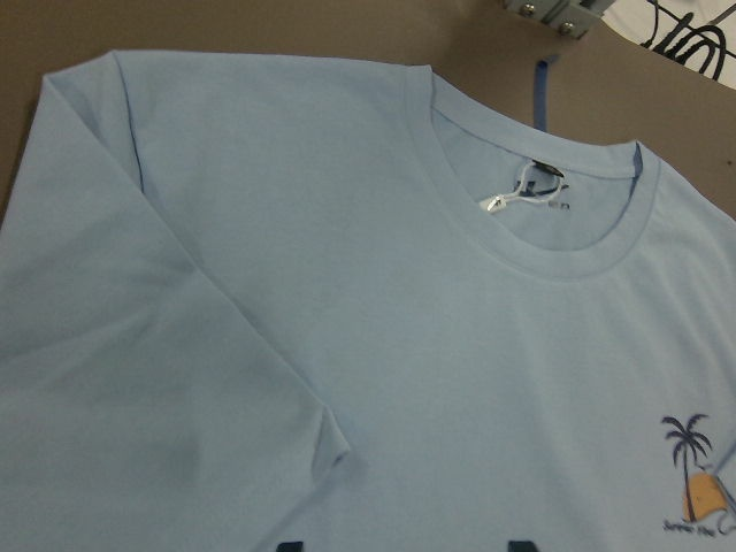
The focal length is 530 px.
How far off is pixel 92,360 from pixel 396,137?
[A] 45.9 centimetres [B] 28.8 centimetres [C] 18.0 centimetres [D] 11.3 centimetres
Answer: [C]
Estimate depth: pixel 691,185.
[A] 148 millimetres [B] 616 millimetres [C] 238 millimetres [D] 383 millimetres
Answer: [D]
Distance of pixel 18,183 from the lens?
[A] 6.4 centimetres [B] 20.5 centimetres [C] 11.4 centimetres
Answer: [B]
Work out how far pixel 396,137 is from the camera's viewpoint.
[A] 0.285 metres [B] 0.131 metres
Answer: [A]
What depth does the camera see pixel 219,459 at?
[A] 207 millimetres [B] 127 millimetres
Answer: [A]
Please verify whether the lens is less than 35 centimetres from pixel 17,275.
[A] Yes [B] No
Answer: [A]
